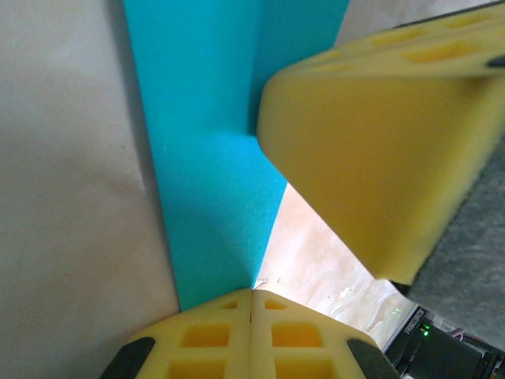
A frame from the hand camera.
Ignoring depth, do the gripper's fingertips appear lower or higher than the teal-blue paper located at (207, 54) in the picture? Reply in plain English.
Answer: The gripper's fingertips are lower in the picture.
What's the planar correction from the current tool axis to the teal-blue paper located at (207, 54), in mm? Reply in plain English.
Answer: Go 7 mm left and 70 mm up.
